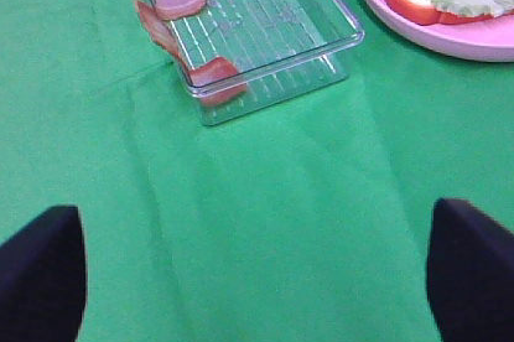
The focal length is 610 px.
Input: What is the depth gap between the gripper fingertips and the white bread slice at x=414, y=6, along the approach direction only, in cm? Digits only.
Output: 37.7
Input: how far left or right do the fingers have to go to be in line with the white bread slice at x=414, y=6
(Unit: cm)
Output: right: 13.4
